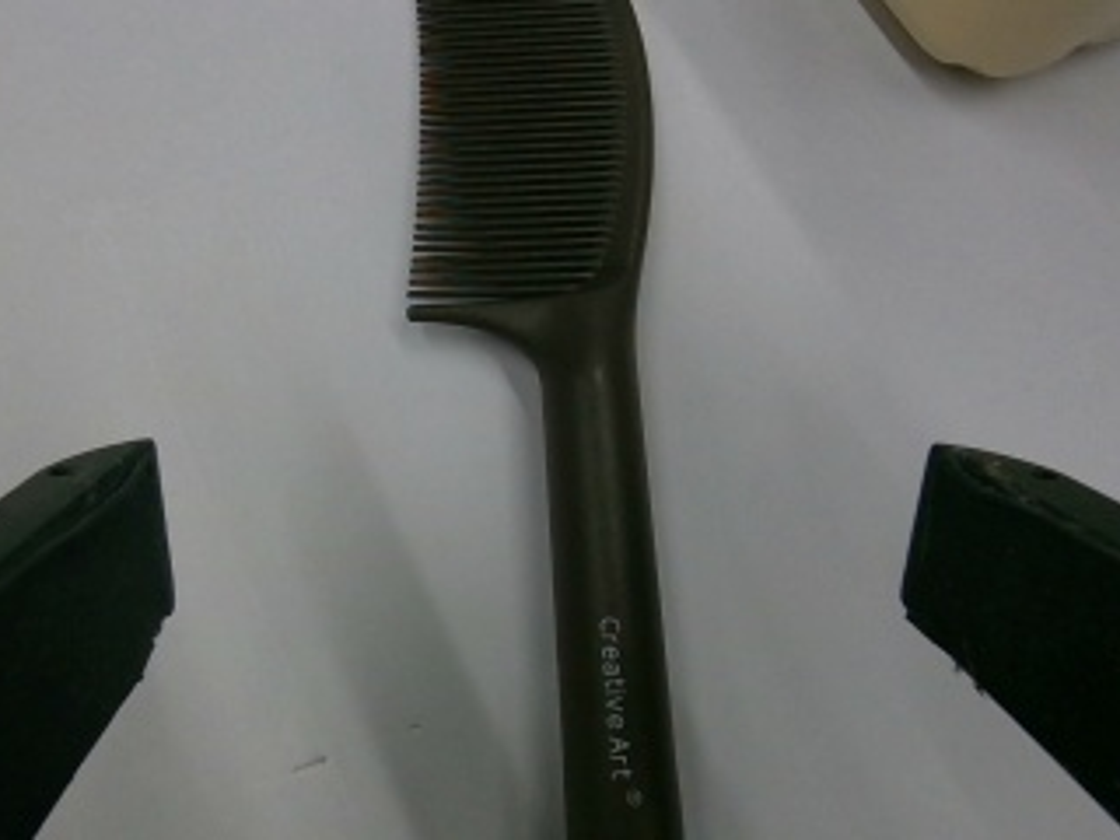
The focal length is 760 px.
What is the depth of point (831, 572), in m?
0.147
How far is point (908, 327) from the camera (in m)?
0.162
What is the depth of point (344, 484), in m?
0.149
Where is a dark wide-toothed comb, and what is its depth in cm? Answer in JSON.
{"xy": [537, 113], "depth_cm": 16.3}
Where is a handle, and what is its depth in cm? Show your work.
Location: (610, 617)
Edges: (558, 593), (656, 583)
Apparent size = √((656 - 558)² + (593 - 583)²) = 99 px
True size ≈ 1.7 cm
Depth = focal length · true size / apparent size = 760 · 1.7 / 99 = 13.1 cm
